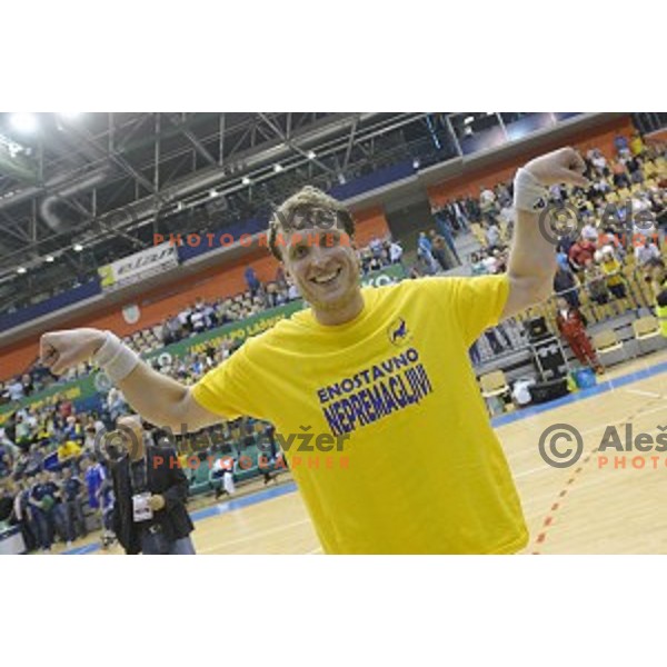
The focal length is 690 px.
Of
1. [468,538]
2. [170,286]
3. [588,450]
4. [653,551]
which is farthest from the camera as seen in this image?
[170,286]

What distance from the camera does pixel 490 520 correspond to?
4.47ft

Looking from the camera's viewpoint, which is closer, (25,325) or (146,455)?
(146,455)

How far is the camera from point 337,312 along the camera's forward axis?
1.43 m

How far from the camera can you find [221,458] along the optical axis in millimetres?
9508

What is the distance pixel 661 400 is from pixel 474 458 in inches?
229

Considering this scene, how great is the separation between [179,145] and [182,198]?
1.34 metres

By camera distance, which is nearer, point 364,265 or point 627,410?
point 627,410

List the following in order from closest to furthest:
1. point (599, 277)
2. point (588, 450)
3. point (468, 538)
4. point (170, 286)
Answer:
point (468, 538) → point (588, 450) → point (599, 277) → point (170, 286)

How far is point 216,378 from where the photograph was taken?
1487mm

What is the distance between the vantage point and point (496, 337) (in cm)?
1006

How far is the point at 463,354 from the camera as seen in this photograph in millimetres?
1421

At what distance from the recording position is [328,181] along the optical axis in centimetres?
1742

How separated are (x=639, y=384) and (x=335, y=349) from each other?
7.12m

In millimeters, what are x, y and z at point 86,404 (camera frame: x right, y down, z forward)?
(-3750, 1070, 10484)

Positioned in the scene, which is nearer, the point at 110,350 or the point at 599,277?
the point at 110,350

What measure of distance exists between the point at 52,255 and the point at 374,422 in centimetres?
1661

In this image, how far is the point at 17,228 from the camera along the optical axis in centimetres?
1570

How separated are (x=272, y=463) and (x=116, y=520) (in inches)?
250

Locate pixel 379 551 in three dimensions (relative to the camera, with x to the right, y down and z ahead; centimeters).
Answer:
(9, 44, 140)

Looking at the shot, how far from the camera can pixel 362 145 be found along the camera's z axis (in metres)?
18.1

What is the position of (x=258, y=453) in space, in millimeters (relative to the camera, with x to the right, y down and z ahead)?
(-1063, 1693, 9797)

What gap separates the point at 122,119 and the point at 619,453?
11.3m
